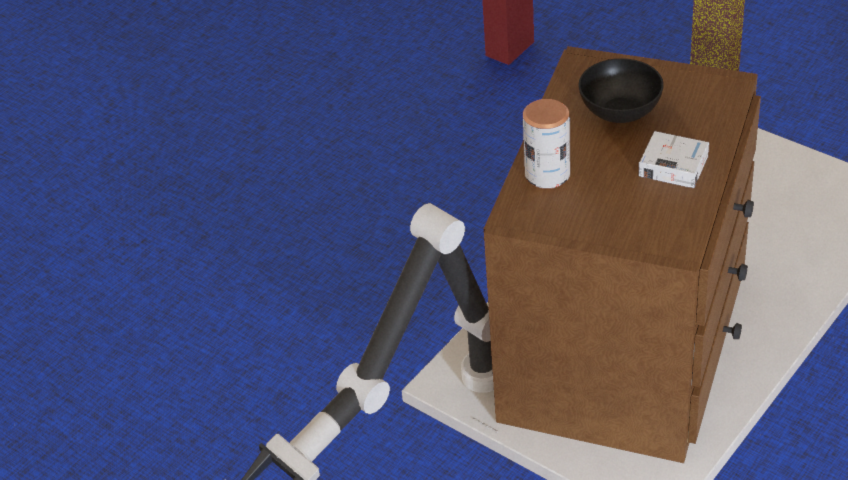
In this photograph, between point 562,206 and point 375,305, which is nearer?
point 562,206

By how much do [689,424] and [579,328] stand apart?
26.0cm

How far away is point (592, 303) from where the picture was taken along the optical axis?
7.491 feet

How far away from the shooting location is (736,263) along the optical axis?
2.583 metres

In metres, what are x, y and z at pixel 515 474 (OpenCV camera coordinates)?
(0.195, 0.500, 3.370)

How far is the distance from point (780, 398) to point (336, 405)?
1462mm

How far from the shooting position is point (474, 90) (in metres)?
4.325

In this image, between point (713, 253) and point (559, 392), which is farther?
point (559, 392)

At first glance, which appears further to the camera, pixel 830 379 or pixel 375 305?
pixel 375 305

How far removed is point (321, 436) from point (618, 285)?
0.484 m

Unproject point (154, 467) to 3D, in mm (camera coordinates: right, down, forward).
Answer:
(-589, 497, 3455)

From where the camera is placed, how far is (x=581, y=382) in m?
2.411

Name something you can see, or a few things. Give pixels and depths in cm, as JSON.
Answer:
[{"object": "box", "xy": [673, 159], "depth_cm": 230.1}, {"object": "can", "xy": [546, 143], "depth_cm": 225.1}]

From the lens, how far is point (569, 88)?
2481mm

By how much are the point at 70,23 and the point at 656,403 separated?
284.1 centimetres

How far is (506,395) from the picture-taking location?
8.179 feet

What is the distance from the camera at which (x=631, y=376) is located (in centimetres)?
236.4

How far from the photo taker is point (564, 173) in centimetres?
230.4
